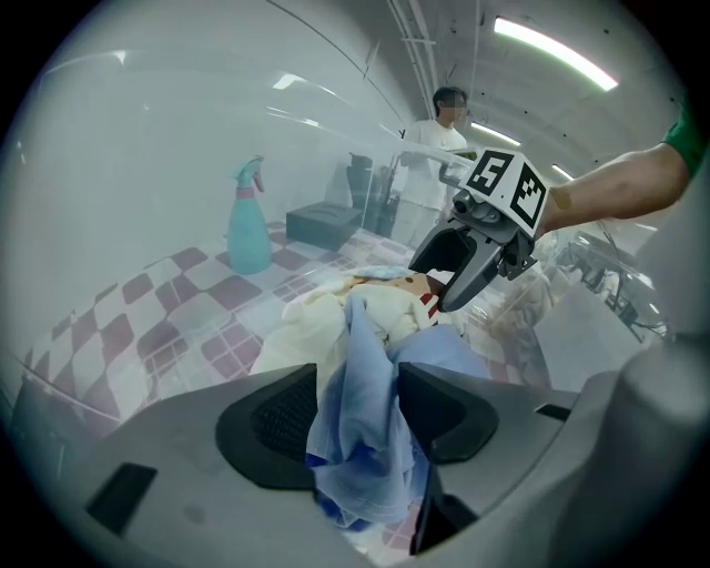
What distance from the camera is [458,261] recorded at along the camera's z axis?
0.24m

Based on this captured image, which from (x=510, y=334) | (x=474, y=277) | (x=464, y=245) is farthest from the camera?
(x=510, y=334)

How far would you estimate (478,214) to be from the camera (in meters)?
0.16

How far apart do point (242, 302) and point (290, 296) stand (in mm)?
76

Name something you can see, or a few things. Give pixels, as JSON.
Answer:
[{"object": "blue shirt", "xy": [361, 444]}]

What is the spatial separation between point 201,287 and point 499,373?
534 millimetres

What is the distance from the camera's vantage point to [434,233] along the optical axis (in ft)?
0.76

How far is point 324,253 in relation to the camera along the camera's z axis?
0.40m

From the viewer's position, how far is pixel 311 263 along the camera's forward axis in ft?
1.17

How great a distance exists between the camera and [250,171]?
0.22 metres

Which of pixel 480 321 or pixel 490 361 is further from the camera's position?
pixel 480 321

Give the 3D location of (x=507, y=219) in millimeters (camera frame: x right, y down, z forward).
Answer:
(158, -68, 136)

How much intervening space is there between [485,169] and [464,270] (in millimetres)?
123

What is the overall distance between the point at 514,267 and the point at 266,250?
1.315 ft

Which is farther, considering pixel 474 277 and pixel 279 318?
pixel 279 318

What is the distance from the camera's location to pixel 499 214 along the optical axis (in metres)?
0.14

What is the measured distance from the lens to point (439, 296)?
0.18 metres

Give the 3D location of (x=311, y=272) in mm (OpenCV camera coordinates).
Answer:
(-94, -23, 331)
